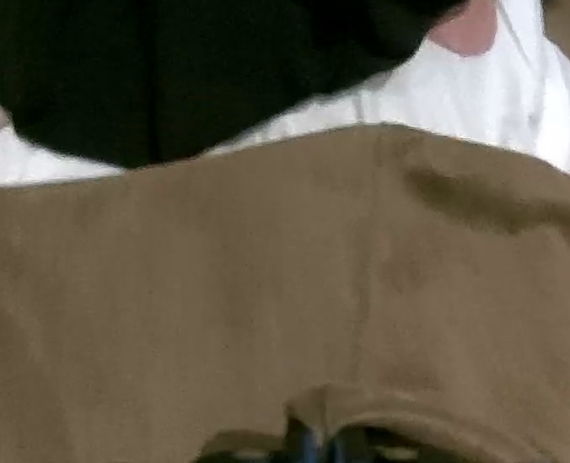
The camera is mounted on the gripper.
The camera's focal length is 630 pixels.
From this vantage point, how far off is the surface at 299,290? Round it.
approximately 24 cm
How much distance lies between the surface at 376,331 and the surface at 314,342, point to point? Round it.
approximately 3 cm
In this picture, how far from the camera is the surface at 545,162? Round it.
approximately 30 cm
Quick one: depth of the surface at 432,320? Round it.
approximately 25 cm
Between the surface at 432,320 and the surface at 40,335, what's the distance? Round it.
approximately 15 cm
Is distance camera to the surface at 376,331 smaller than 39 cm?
yep
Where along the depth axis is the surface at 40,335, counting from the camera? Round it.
approximately 20 cm
